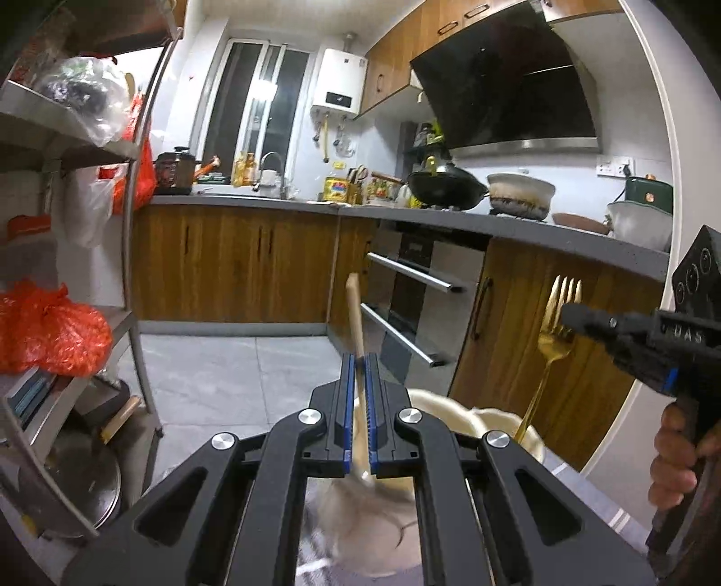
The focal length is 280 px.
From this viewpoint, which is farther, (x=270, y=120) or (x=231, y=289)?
(x=270, y=120)

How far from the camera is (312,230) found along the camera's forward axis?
148.5 centimetres

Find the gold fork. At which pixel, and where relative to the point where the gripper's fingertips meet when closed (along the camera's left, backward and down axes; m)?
(557, 324), offset (-0.133, -0.018, -0.016)

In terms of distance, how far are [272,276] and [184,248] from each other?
522mm

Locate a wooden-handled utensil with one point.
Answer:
(354, 311)

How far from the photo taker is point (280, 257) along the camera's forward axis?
57.49 inches

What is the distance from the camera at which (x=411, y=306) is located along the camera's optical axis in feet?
2.885

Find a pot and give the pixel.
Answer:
[520, 193]

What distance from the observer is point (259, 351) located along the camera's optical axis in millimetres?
1408

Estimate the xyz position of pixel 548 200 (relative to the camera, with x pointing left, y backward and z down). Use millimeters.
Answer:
(-610, -690, -304)

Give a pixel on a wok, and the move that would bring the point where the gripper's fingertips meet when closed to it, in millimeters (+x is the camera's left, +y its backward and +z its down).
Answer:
(446, 185), offset (-356, -871, -473)

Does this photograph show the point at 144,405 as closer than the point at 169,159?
Yes

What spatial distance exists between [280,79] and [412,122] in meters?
1.123

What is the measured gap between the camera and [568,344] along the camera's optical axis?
14.2cm

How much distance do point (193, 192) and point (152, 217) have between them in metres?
0.494

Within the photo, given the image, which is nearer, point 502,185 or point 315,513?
point 315,513

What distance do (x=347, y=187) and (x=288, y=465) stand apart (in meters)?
1.882

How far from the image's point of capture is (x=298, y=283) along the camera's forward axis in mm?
1546

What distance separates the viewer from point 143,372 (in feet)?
2.034

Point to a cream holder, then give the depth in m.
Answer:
(450, 408), 0.149 m

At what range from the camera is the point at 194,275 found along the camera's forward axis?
1299 millimetres

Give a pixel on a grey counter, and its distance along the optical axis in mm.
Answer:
[517,227], 476 mm

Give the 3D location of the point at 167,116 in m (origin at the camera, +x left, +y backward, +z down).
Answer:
(1.258, -1.231, -1.195)
